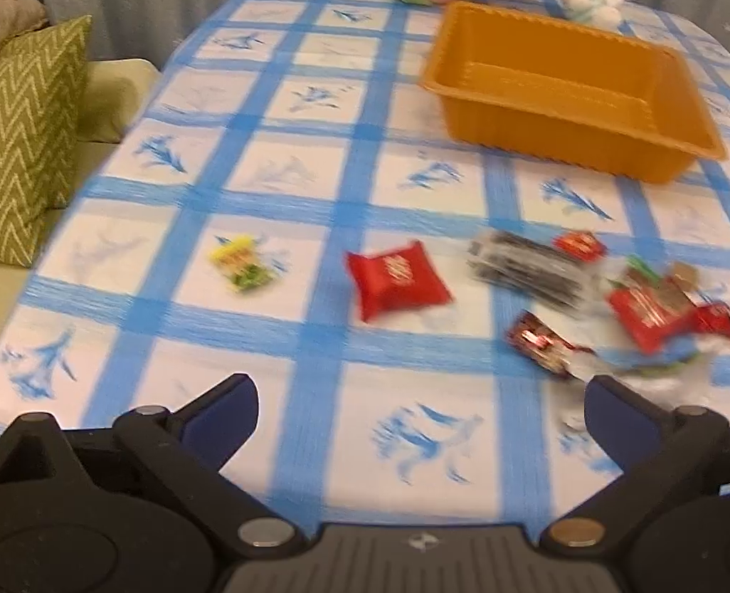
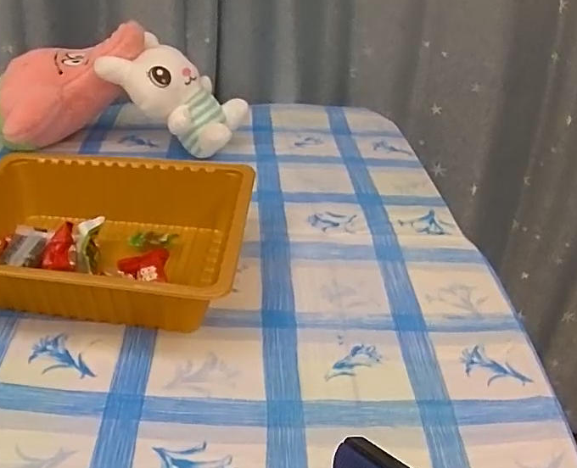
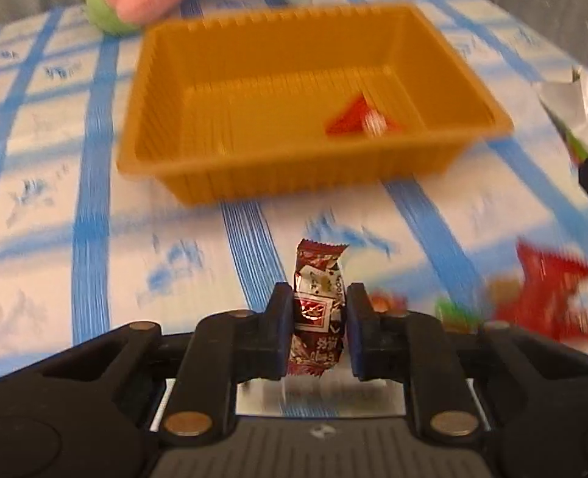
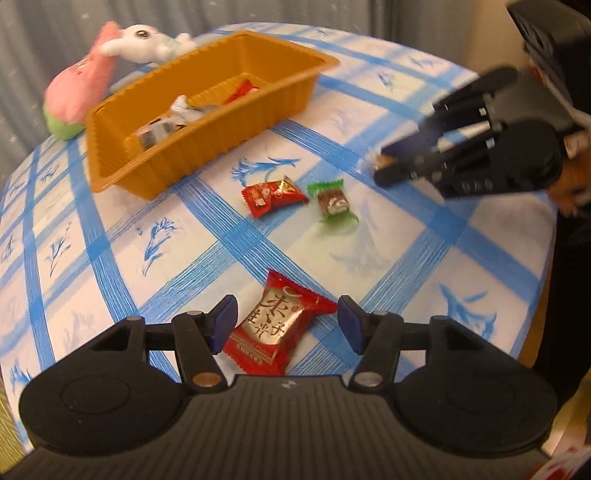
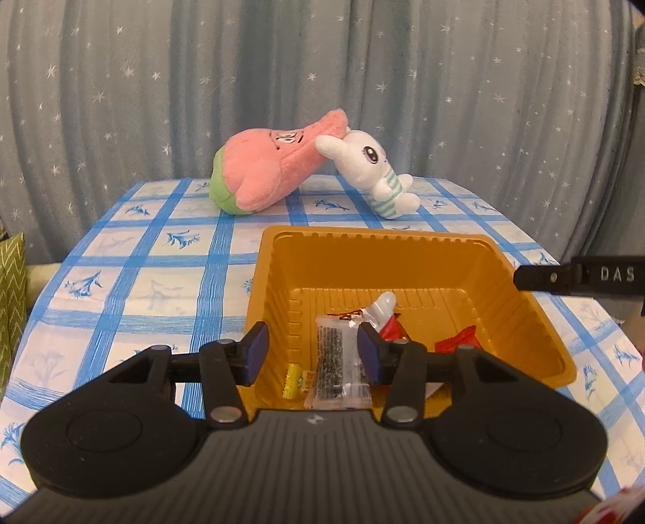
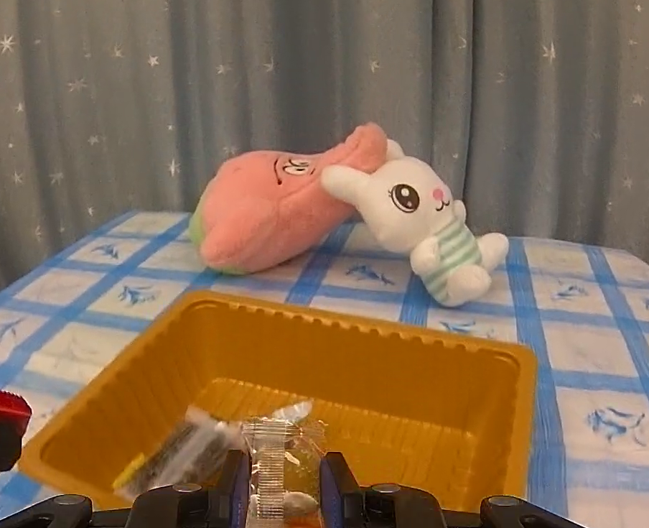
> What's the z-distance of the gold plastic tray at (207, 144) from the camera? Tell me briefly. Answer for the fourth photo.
It's 246 mm away.
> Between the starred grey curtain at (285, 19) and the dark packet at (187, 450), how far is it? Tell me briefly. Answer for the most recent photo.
Looks like 655 mm.
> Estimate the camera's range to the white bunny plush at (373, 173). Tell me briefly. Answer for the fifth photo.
Roughly 432 mm from the viewpoint.
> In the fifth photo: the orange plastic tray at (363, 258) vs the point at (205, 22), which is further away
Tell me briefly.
Looks like the point at (205, 22).
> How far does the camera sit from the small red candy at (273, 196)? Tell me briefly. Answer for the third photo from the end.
Estimated at 212 mm.
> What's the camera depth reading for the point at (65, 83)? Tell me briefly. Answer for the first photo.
Close to 815 mm.
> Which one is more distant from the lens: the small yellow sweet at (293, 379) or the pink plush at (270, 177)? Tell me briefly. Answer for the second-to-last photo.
I think the pink plush.
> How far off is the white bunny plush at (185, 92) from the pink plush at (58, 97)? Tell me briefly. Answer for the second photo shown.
~163 mm
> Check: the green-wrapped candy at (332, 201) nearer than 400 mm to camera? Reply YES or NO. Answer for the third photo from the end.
YES.
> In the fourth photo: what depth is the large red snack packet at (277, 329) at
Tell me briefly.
Estimated at 147 mm.
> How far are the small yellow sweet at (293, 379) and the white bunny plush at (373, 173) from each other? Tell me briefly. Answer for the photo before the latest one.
About 318 mm, straight-line.
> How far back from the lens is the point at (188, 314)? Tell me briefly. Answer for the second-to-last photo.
Roughly 291 mm from the viewpoint.
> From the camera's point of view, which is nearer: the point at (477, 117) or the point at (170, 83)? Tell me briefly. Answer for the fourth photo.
It's the point at (477, 117).
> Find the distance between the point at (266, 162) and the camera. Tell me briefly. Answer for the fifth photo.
Close to 417 mm.
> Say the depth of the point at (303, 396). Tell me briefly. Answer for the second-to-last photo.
I'd estimate 222 mm.
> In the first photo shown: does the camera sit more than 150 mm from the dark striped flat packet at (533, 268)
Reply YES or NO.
YES.
